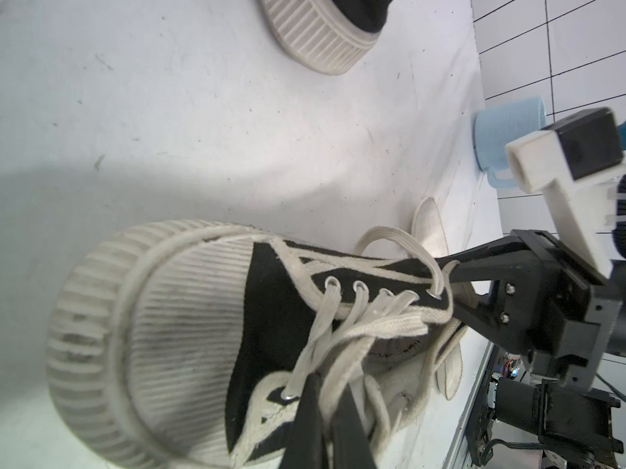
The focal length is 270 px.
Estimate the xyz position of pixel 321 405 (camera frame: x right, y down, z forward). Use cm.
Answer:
(0.3, 4.4, 7.4)

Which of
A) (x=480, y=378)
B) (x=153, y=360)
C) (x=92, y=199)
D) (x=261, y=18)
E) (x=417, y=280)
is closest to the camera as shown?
(x=153, y=360)

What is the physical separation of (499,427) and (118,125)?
597mm

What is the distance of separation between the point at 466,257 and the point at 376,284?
117mm

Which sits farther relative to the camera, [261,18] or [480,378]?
[480,378]

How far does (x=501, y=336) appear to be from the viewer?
17.9 centimetres

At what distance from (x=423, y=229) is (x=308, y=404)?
0.816 ft

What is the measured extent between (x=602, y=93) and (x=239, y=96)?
23.93 inches

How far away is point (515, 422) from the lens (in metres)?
0.392

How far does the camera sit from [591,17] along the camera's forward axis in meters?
0.413

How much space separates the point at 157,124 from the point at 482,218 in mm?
489

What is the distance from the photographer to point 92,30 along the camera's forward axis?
0.105 metres

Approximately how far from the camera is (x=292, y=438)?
6.3 cm

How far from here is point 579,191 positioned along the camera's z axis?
14.6 centimetres

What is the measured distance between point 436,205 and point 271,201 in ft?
0.691

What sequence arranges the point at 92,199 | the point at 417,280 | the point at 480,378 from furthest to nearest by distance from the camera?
the point at 480,378, the point at 417,280, the point at 92,199

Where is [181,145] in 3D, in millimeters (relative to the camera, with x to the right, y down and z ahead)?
(-61, -39, 125)

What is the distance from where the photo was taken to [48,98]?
0.097 m

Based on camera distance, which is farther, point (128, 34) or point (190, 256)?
point (128, 34)

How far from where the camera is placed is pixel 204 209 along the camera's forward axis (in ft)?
0.433

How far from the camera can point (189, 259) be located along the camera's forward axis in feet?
0.294

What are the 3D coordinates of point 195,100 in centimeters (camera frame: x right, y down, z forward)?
(-5.6, -6.1, 13.0)

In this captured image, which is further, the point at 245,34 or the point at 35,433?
the point at 245,34
